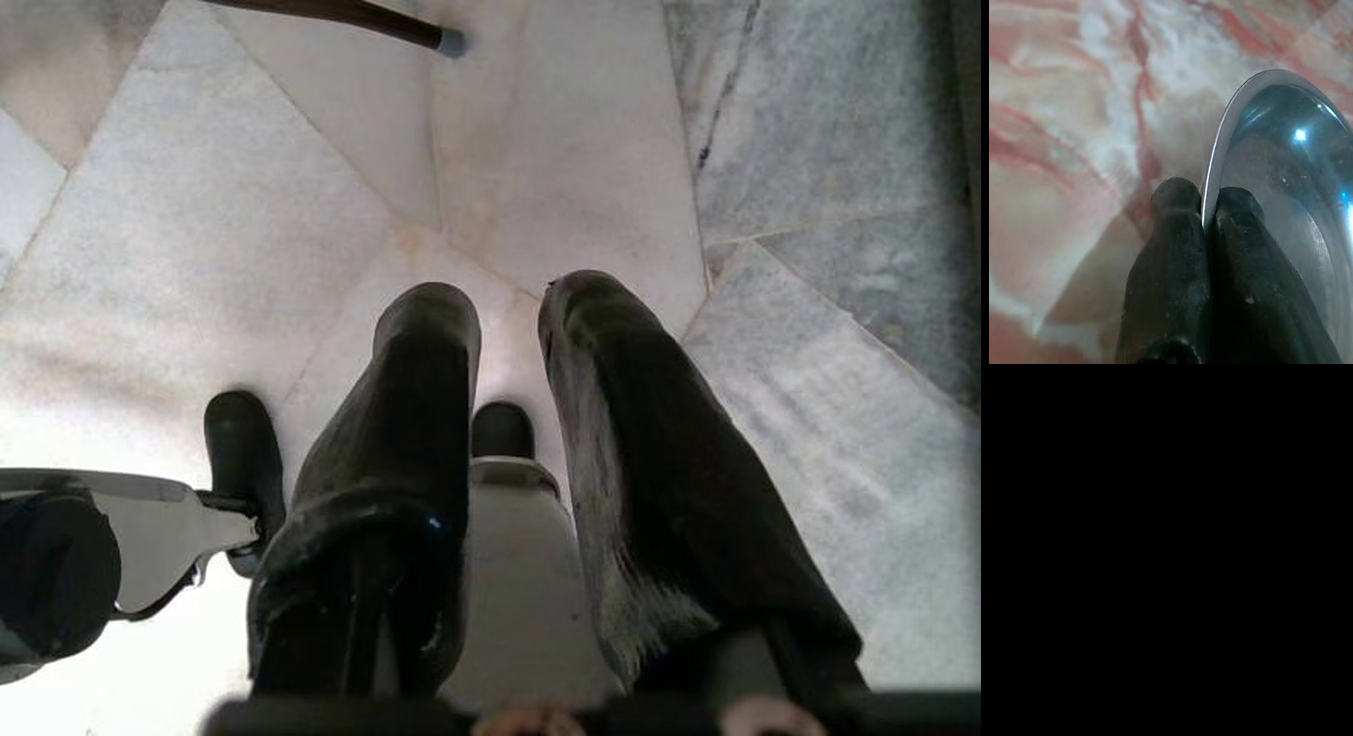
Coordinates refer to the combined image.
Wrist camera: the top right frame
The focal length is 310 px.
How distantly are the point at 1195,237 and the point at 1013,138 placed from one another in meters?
0.101

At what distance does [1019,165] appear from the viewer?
129 millimetres

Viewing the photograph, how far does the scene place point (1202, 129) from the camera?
0.197 meters

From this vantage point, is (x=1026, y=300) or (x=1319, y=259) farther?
(x=1319, y=259)

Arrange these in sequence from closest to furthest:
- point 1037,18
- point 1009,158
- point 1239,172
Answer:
point 1009,158, point 1239,172, point 1037,18

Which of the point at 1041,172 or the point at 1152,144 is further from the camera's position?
the point at 1152,144

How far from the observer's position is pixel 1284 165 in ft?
0.585

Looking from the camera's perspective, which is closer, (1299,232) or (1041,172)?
(1041,172)

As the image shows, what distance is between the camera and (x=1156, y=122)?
18.1 cm

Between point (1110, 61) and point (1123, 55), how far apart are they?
1.3 cm

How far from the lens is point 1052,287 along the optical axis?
11.3cm

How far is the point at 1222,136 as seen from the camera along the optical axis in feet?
0.326

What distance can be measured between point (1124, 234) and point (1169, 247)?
0.075 m

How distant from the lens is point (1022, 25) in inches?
6.44

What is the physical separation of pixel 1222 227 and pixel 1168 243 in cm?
1.6

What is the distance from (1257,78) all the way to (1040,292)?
0.388 feet

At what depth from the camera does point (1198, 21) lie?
25.7 centimetres

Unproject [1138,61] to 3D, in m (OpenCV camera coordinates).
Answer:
(-0.020, -0.076, 0.197)

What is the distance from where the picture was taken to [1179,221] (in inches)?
2.88

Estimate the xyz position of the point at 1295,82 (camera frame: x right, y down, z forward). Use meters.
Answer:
(0.064, -0.051, 0.156)

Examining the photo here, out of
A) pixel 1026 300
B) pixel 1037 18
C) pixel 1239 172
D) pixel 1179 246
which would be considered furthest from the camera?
pixel 1037 18

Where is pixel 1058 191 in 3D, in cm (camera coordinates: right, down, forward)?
(-4.7, 0.4, 13.1)

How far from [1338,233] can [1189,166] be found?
0.111 meters
